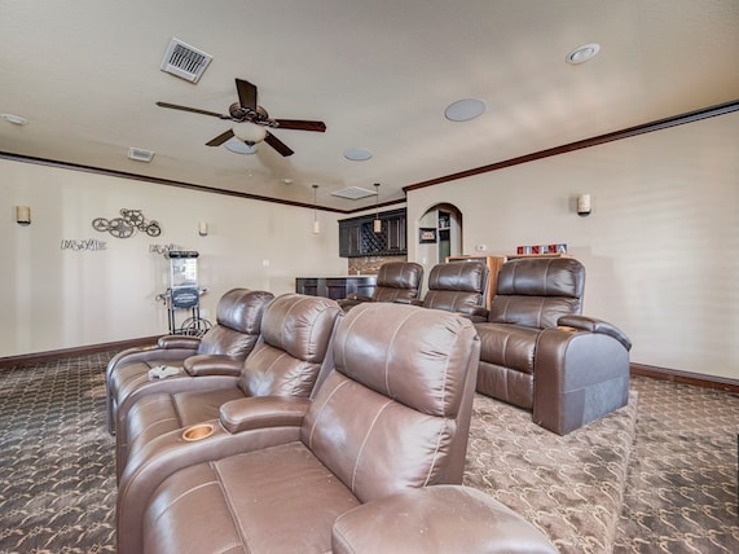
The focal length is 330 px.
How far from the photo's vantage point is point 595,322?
2.40 meters

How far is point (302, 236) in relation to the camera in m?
7.16

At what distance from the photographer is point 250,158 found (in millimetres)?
4295

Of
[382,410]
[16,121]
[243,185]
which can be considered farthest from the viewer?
[243,185]

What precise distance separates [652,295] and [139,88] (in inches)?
209

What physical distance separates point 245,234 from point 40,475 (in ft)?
15.9

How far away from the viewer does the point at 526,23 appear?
2.10 meters

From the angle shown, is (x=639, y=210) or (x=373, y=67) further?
(x=639, y=210)

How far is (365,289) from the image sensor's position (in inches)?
249

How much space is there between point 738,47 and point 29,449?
5.45 meters

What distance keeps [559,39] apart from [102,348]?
242 inches

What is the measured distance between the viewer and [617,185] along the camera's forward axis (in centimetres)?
384

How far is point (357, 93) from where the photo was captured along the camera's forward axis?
2.83 metres

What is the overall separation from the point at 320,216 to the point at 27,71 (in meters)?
5.34

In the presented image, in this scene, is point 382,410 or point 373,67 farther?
point 373,67

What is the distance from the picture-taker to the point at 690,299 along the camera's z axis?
3448 mm

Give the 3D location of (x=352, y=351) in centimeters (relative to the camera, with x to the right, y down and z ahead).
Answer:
(-7, 28, 124)

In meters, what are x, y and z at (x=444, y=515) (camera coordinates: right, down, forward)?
(0.15, 0.49, 0.69)

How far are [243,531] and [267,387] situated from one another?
78 centimetres

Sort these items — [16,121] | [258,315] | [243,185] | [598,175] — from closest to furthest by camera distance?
[258,315] → [16,121] → [598,175] → [243,185]

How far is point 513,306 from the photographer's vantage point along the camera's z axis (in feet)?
10.3

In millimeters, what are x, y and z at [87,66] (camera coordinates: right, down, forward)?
(-2080, -1545, 2340)

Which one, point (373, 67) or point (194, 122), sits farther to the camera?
point (194, 122)
